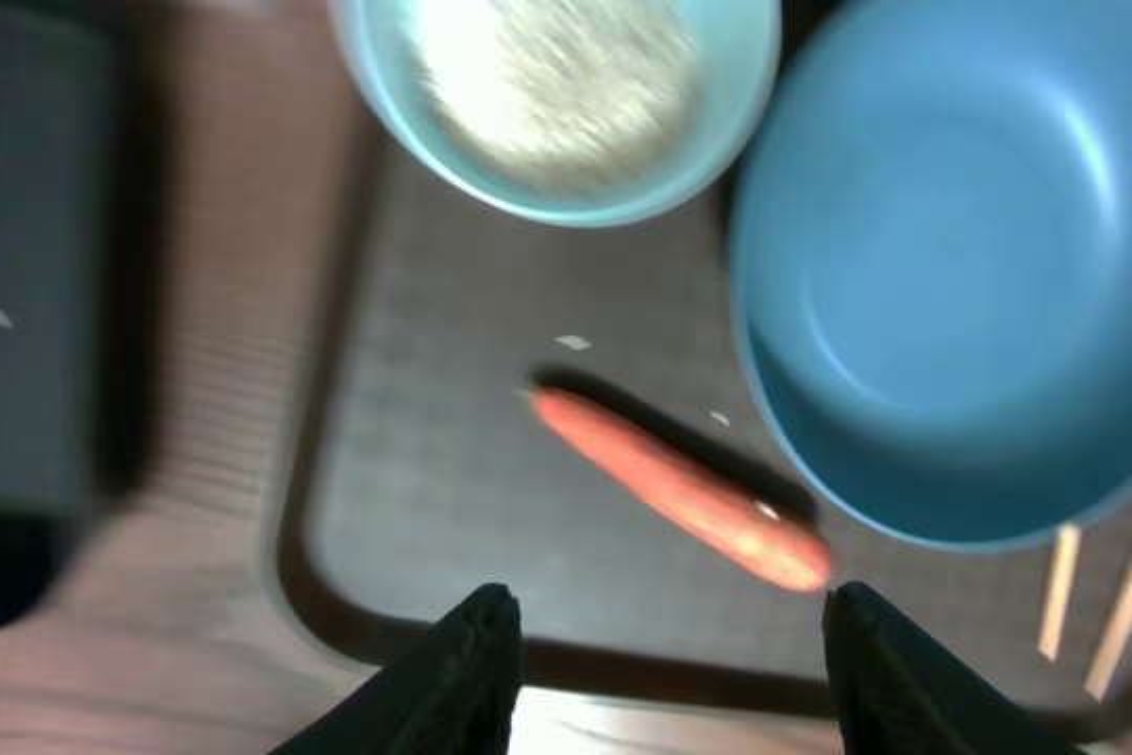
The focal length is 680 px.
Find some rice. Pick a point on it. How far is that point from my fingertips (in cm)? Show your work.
Where the fingertips would meet: pixel (661, 619), depth: about 9.5 cm
Rice: pixel (562, 76), depth: about 21.9 cm
Forward = object depth - fingertip depth = 21.9 - 9.5 = 12.4 cm
Right of the fingertips: about -3.3 cm
Down from the fingertips: about -13.1 cm
Total distance = sqrt(forward^2 + right^2 + down^2) = sqrt(12.4^2 + (-3.3)^2 + (-13.1)^2) = 18.3 cm
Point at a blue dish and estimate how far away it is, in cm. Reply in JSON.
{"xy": [994, 227], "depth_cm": 27.5}
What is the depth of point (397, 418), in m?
0.24
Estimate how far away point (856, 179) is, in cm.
26.0
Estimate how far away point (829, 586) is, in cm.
28.9
